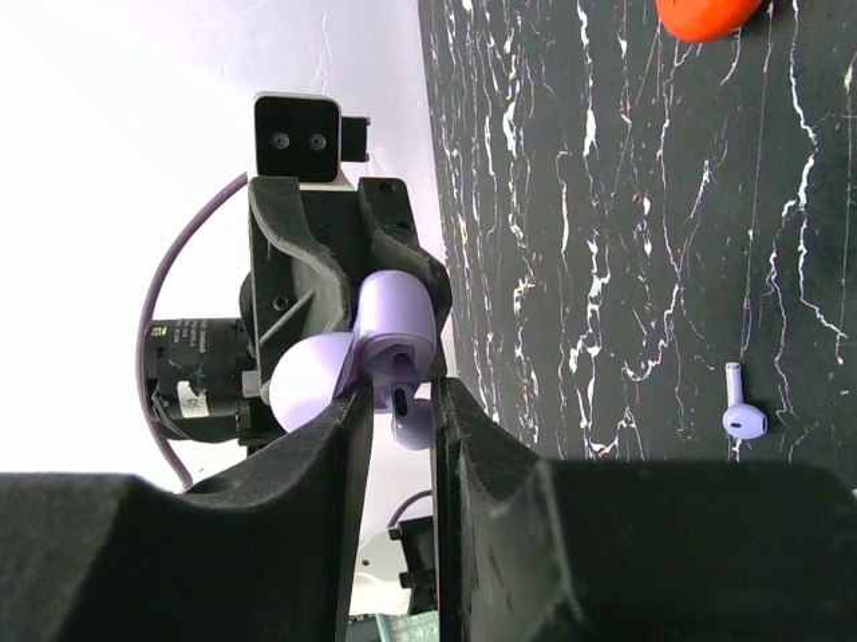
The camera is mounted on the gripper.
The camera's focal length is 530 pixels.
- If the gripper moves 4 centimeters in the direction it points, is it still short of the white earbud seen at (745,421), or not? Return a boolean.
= False
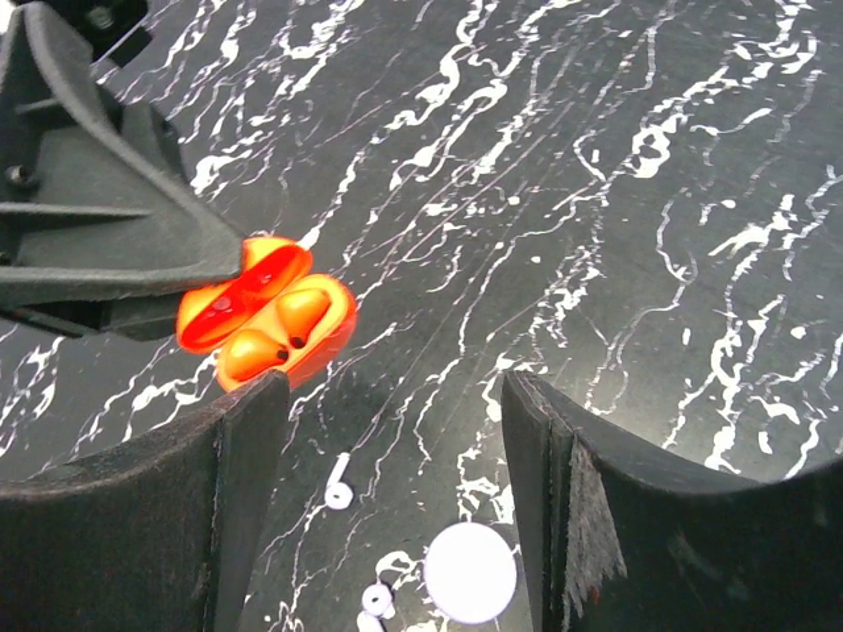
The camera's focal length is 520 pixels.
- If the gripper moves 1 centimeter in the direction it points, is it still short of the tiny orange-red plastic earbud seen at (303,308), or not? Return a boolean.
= True
